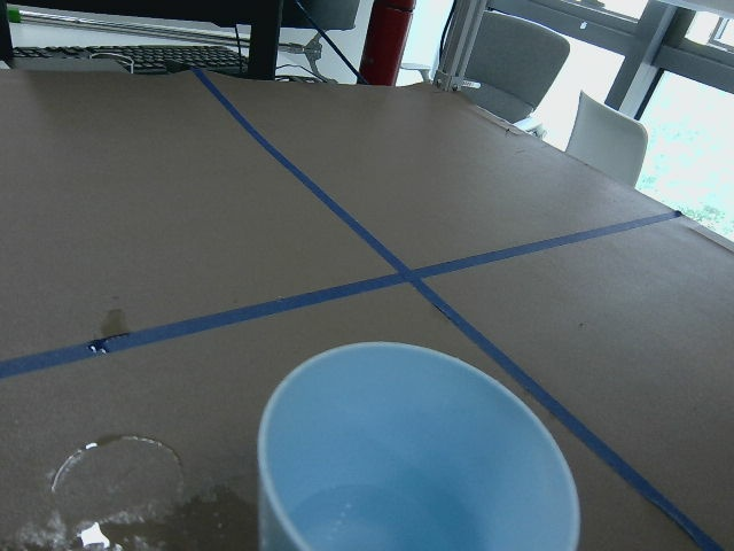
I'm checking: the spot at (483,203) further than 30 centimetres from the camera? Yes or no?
yes

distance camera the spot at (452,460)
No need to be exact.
roughly 17 centimetres

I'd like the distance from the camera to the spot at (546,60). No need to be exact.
roughly 184 centimetres

